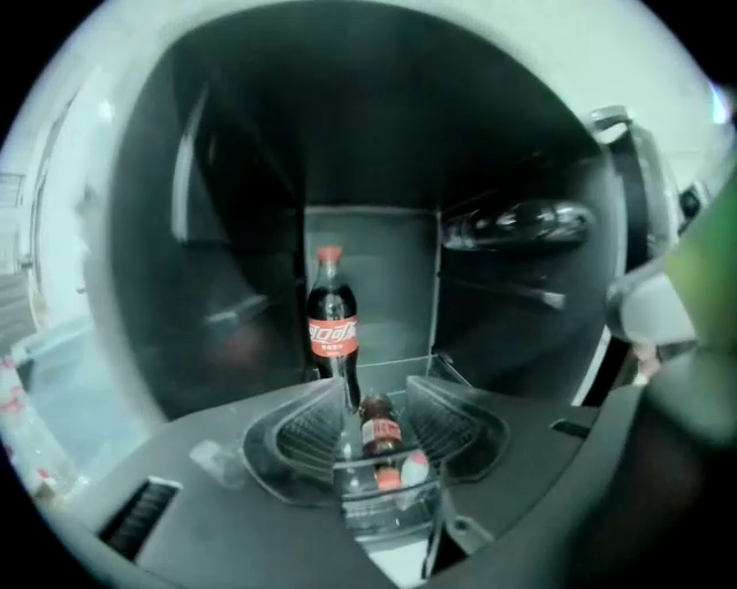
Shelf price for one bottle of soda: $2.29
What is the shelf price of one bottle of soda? One bottle of soda costs $2.29.
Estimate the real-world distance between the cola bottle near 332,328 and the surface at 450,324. 266 millimeters
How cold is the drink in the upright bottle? I can't tell the drink's temperature from a photo.
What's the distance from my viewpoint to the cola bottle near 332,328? 192 millimeters
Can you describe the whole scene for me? This is a fisheye view past a gripper with clear parts and ribbed pads, surrounded by dark panels. A dark drink bottle with a red label and red cap stands upright near the middle, and another red-labelled bottle shows below it. The edges show a bright, blurry room, with something green on the right.
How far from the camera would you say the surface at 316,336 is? 199 millimeters
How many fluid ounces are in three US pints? There are 48 US fluid ounces in three US pints.
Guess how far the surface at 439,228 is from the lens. 362 millimeters
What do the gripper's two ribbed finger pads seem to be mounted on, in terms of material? They seem to be mounted on clear plastic.
